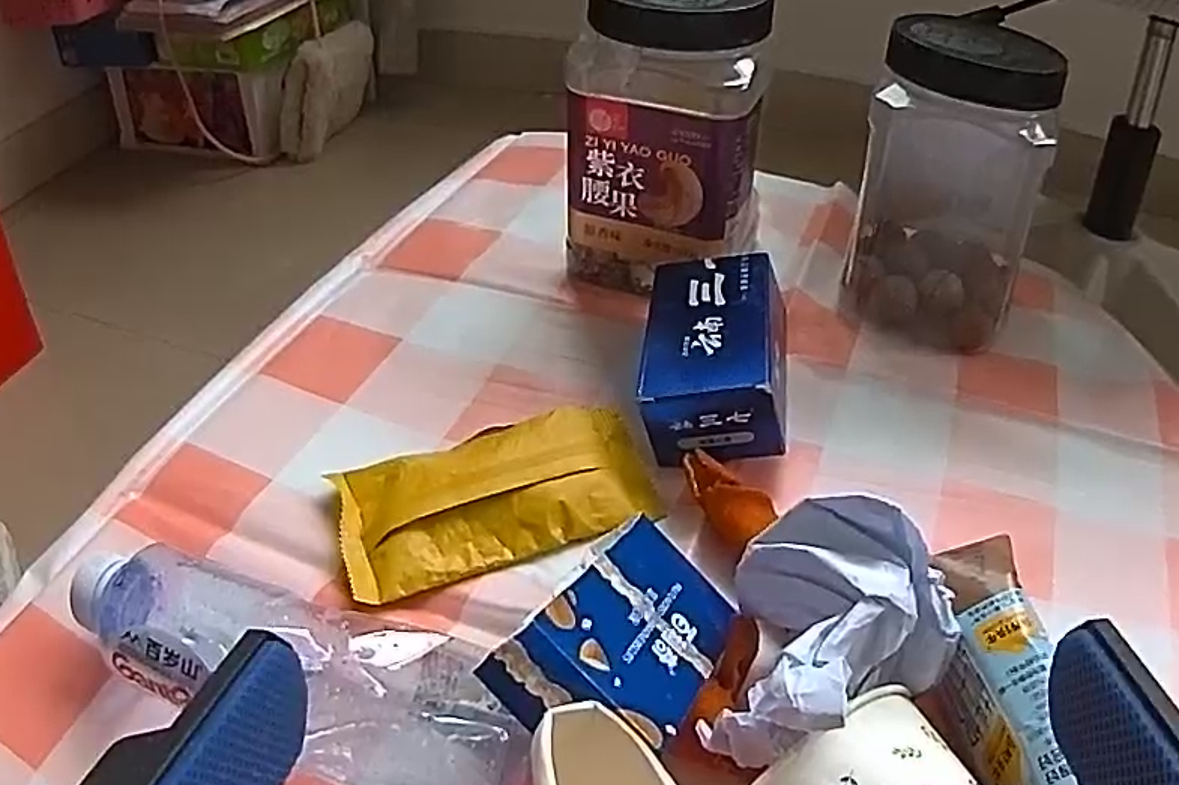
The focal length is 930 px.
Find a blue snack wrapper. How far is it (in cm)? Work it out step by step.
Pixel: (616, 644)
Opposite edges: (569, 582), (693, 706)
Size in the image = √((693 - 569)² + (706 - 582)²) = 175 px
True size ≈ 5.6 cm
Depth = focal length × true size / size in the image = 930 × 5.6 / 175 = 29.8 cm
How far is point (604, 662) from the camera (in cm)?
26.5
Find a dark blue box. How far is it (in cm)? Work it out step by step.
Pixel: (714, 359)
Opposite edges: (637, 361), (783, 356)
Size in the image = √((783 - 637)² + (361 - 356)²) = 146 px
True size ≈ 6.3 cm
Depth = focal length × true size / size in the image = 930 × 6.3 / 146 = 40.1 cm
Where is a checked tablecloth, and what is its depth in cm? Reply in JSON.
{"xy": [1074, 442], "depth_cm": 43.0}
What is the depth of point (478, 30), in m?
1.396
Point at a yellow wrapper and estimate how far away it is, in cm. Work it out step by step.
Pixel: (496, 502)
Opposite edges: (335, 548), (651, 455)
Size in the image = √((651 - 335)² + (548 - 455)²) = 329 px
True size ≈ 13.9 cm
Depth = focal length × true size / size in the image = 930 × 13.9 / 329 = 39.3 cm
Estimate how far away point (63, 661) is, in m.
0.294
